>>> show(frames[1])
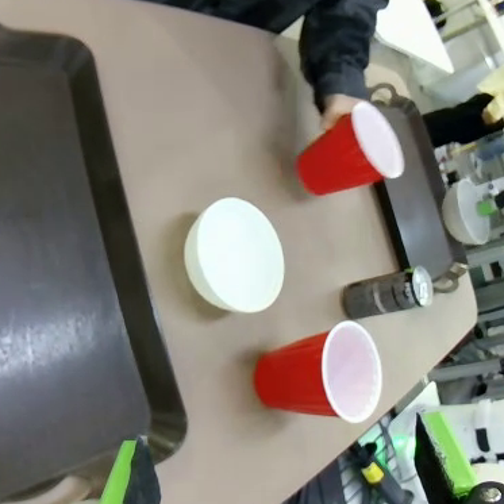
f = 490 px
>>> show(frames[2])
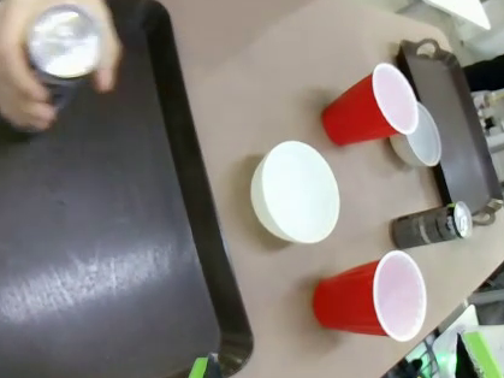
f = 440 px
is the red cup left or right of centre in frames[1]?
right
